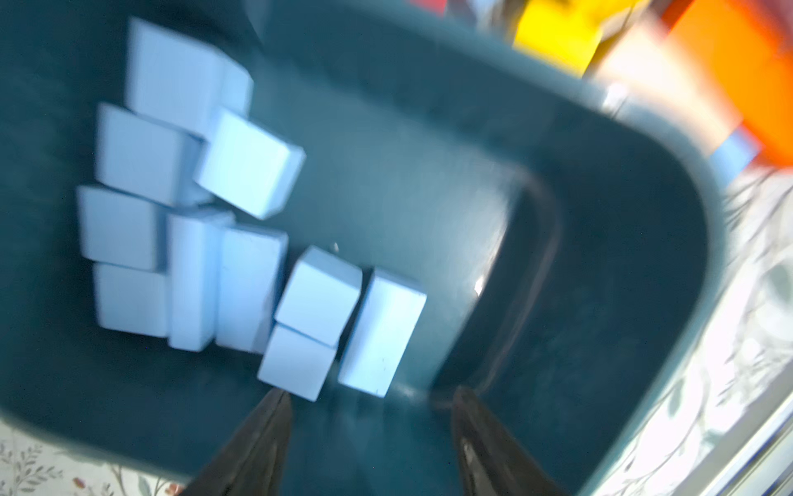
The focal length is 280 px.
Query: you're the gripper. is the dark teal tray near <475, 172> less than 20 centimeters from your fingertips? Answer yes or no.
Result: yes
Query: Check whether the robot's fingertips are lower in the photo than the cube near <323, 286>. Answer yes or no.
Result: yes
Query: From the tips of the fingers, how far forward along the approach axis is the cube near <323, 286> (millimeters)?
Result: 36 millimeters
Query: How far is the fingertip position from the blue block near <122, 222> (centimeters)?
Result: 11.9 centimeters
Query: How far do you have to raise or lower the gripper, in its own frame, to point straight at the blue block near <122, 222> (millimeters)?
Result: up by 46 millimeters
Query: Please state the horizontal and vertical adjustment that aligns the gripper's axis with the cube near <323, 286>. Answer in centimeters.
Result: left by 2.3 centimeters, then up by 2.0 centimeters
